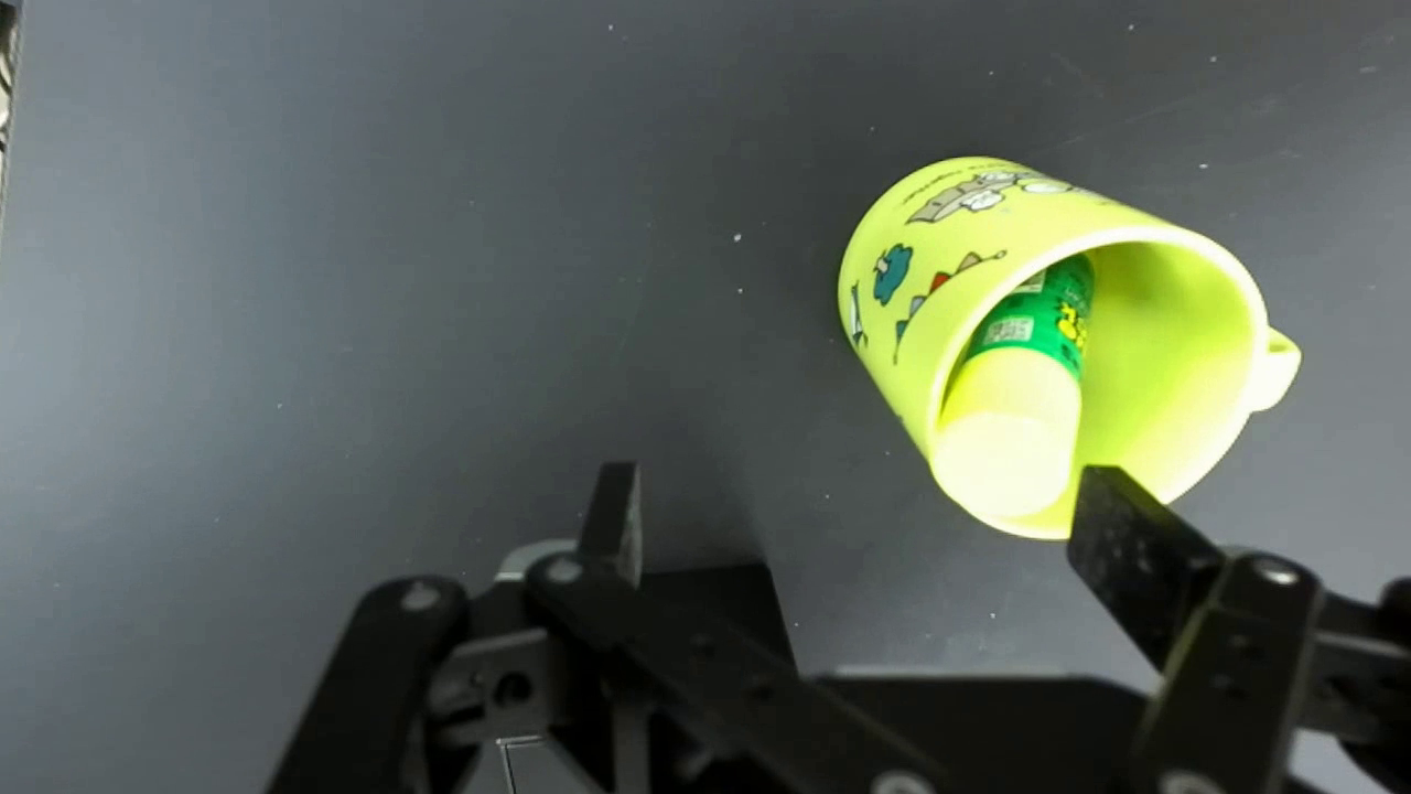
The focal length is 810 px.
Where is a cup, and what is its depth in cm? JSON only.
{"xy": [977, 222], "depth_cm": 21.2}
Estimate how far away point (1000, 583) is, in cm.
35.6
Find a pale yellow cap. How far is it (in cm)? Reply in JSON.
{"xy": [1006, 431], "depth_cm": 18.8}
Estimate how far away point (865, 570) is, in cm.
34.5
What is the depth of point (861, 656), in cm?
36.7
